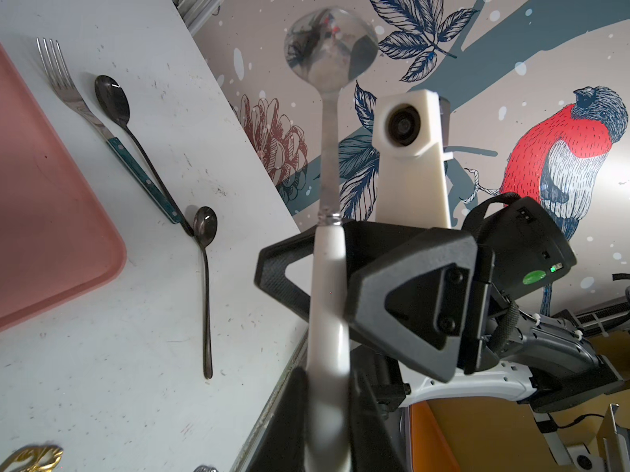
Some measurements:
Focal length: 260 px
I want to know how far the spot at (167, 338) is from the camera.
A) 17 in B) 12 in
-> B
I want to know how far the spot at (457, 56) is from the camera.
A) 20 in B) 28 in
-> A
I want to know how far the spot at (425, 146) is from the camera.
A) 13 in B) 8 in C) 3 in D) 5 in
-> D
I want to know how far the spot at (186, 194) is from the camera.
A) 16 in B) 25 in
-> A
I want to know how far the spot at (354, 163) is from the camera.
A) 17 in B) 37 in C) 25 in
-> C
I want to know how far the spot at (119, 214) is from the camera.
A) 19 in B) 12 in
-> B
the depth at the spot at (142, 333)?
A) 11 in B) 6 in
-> A
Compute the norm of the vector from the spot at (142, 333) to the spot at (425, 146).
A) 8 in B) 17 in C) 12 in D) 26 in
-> C
